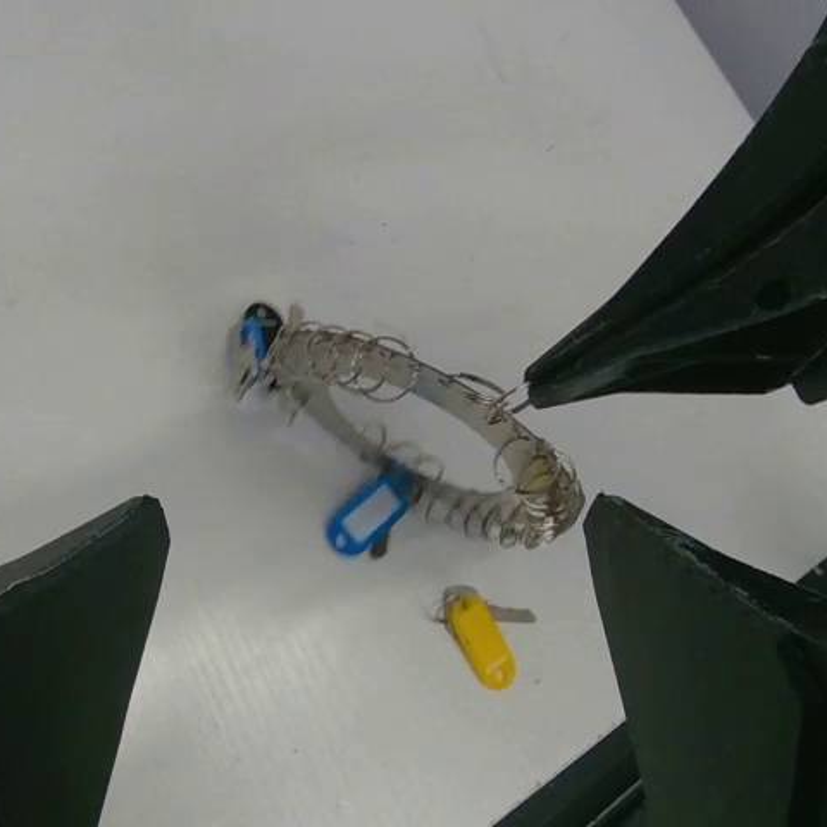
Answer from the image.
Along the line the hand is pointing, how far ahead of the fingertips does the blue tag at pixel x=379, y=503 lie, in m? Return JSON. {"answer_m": 0.126}
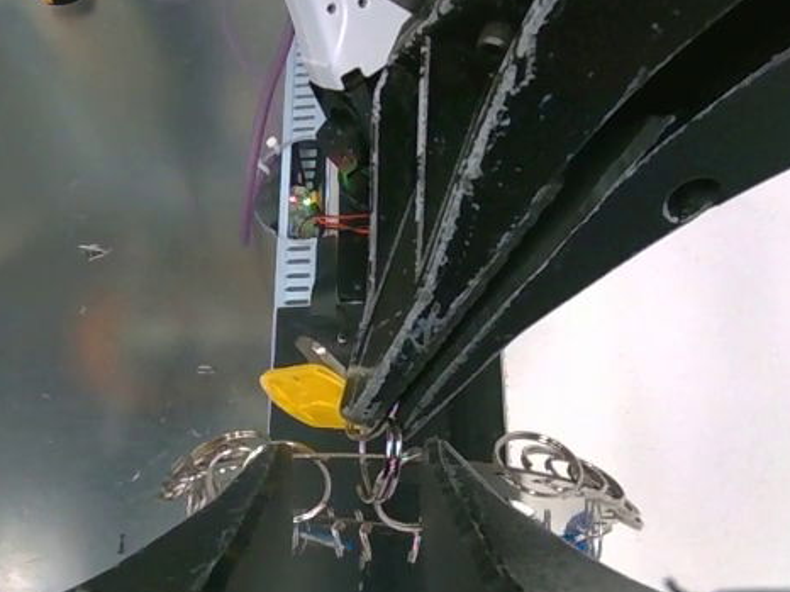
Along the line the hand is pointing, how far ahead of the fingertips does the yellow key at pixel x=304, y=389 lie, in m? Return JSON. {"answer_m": 0.028}
